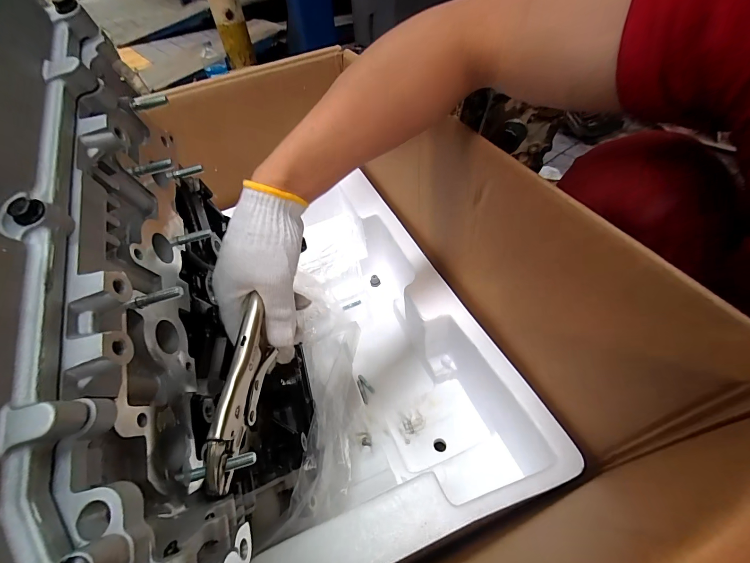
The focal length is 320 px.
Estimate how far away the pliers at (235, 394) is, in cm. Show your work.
Edges: (264, 308), (208, 494)
Actual size parallel to the image plane ~ 15.8 cm
Size in the image = sqrt((264 - 208)**2 + (494 - 308)**2) = 194 px
Depth = focal length * actual size / size in the image = 320 * 15.8 / 194 = 26.1 cm
